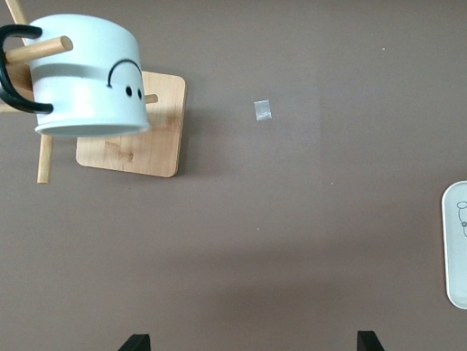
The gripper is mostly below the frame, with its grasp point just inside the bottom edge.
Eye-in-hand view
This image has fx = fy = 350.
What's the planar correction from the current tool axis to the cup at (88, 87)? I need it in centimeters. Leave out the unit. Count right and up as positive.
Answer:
-14.0, 14.8
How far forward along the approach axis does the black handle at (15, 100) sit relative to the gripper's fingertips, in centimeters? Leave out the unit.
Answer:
9.5
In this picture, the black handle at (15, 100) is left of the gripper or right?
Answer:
left
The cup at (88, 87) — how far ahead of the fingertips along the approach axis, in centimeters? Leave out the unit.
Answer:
12.3
